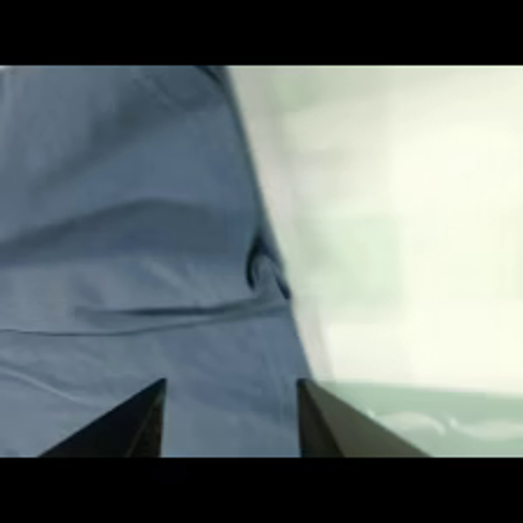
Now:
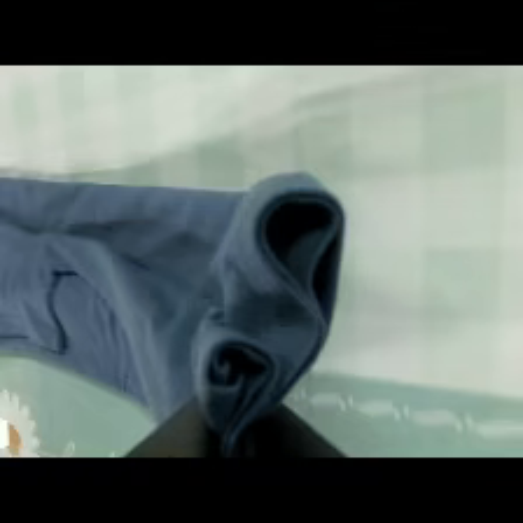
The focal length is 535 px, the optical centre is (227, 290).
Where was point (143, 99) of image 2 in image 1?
out of view
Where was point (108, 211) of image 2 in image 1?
out of view
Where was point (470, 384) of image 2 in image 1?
[240, 368]
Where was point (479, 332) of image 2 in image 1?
[231, 324]
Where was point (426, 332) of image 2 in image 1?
[188, 326]
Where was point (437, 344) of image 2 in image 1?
[202, 336]
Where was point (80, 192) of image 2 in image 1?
out of view
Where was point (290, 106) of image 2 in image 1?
out of view
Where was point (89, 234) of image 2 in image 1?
out of view
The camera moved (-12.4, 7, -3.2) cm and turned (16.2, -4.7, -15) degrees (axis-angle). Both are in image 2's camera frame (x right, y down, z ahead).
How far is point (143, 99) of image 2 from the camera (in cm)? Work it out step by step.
Same point in image 1: out of view, so can't triangulate
Depth by eye ≈ 39.3 cm
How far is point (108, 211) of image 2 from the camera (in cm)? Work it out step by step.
Same point in image 1: out of view, so can't triangulate
Depth by eye ≈ 42.3 cm
